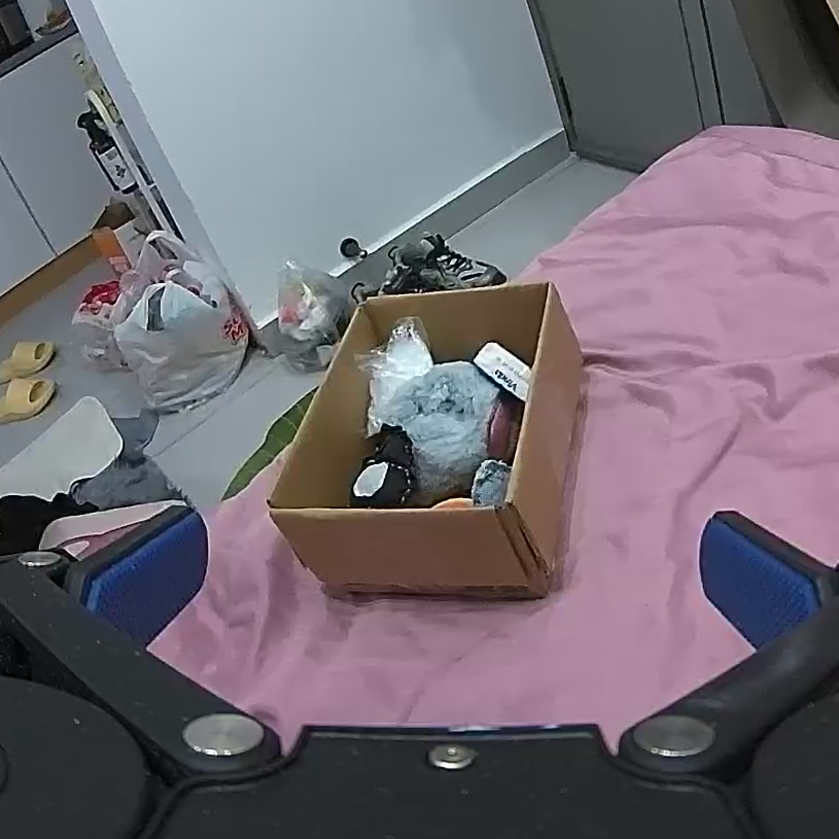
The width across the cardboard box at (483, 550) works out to 19 cm.
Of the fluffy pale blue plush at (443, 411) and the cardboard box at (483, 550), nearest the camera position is the cardboard box.
